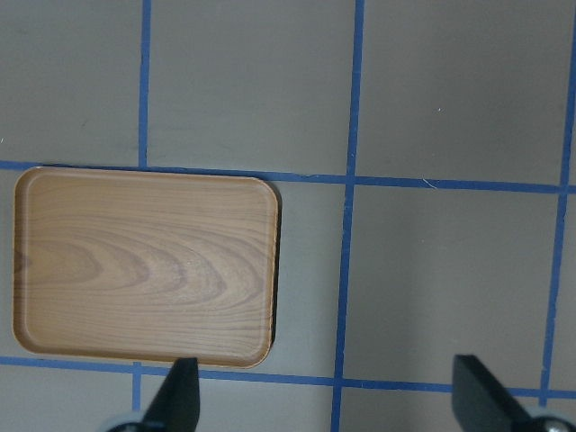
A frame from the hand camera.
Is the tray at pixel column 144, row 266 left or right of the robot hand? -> left
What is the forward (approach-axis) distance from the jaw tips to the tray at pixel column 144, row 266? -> around 33.5 cm
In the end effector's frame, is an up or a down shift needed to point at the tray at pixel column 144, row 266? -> down
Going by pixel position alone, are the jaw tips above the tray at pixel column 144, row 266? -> no
